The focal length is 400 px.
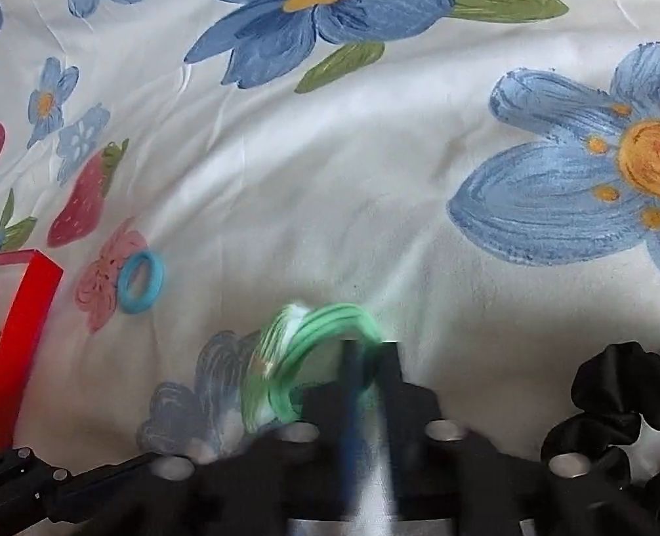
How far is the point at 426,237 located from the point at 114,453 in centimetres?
16.3

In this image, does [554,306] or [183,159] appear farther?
[183,159]

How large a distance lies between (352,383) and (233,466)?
0.039 meters

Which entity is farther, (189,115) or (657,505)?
(189,115)

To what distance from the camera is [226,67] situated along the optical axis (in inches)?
11.35

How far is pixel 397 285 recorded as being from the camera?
12.8cm

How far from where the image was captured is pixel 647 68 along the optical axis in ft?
0.432

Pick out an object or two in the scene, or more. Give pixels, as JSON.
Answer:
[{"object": "light green hair tie", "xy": [306, 344]}]

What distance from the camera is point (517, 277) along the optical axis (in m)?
0.110

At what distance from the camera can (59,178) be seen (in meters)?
0.370

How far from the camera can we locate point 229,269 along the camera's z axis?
0.563 ft

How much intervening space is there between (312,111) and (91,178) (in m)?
0.237

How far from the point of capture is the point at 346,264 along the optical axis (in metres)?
0.141

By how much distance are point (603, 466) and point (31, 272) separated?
297 mm

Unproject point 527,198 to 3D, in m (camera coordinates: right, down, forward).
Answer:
(0.068, -0.024, 0.127)

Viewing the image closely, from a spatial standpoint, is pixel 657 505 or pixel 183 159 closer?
pixel 657 505

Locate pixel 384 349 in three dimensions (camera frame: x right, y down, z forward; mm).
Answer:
(16, 24, 115)

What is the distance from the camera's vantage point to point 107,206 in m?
0.270
